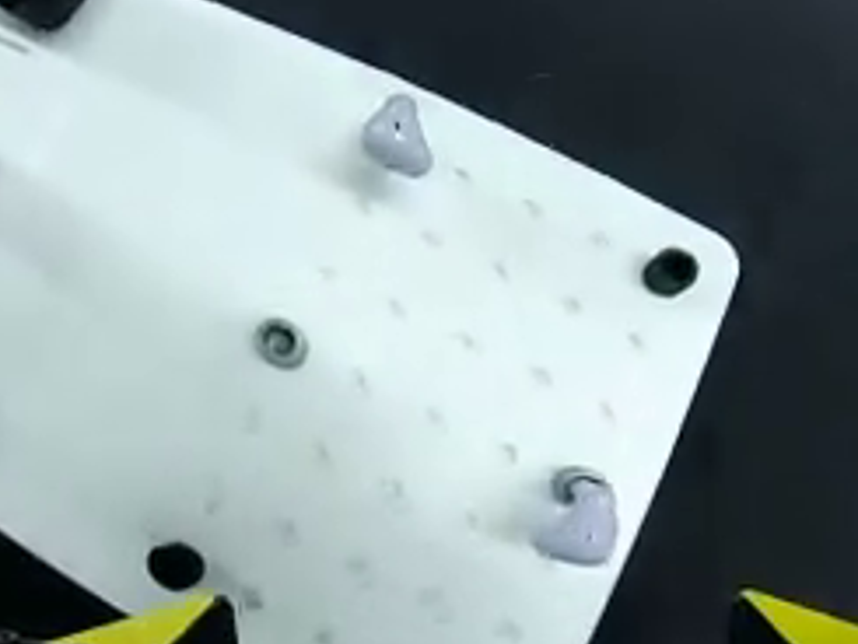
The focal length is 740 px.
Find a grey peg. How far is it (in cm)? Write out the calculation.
Position in the image: (586, 530)
Opposite edges: (568, 561), (598, 475)
Size in pixels = √((598 − 568)² + (561 − 475)²) = 91 px
True size ≈ 2.0 cm
Depth = focal length × true size / size in pixels = 740 × 2.0 / 91 = 16.3 cm
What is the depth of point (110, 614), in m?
0.164
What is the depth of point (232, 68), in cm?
18.8
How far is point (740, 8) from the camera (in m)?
0.226
